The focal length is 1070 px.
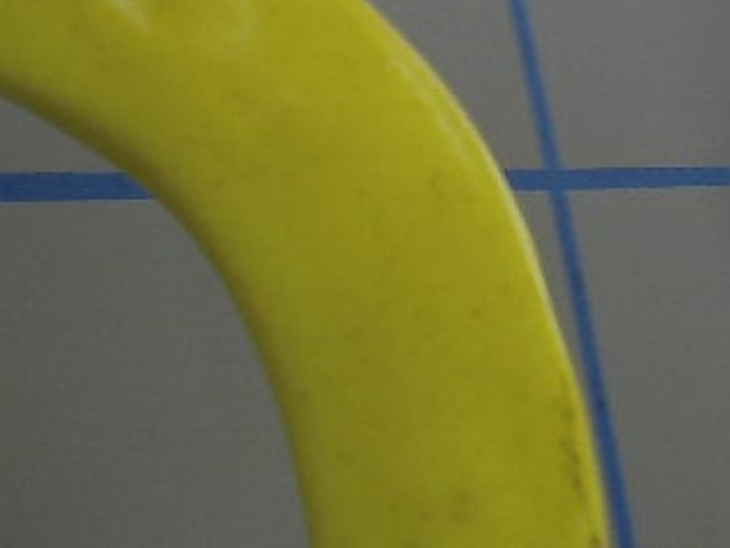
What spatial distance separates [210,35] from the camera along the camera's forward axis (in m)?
0.130

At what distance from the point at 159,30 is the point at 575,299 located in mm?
371

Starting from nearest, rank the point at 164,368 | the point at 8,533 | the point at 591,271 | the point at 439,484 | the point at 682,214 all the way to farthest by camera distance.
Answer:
the point at 439,484, the point at 8,533, the point at 164,368, the point at 591,271, the point at 682,214

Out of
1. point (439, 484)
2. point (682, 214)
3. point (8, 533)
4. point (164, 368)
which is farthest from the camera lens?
point (682, 214)

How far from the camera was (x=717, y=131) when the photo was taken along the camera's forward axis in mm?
551

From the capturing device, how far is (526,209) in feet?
1.553

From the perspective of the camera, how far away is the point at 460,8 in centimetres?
47.3

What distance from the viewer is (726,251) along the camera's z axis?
537 millimetres

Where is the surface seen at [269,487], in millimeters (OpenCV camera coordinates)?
(-34, 76, 387)

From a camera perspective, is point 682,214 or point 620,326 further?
point 682,214

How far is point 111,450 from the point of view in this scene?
1.180 ft

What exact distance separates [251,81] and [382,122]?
17 millimetres

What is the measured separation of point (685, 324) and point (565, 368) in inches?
15.88

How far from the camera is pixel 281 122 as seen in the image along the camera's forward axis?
0.420 ft

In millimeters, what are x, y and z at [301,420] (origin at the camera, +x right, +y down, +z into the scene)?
(-8, 18, 129)

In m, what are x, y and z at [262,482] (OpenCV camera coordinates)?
(-0.036, 0.074, 0.386)

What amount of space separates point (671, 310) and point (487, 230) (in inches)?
15.88

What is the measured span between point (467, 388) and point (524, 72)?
0.384m

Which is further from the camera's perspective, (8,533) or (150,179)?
(8,533)

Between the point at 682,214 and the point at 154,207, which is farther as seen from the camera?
the point at 682,214

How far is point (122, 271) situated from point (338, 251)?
25.9cm

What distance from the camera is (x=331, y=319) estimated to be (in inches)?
4.96

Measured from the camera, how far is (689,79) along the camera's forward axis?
54.7 cm
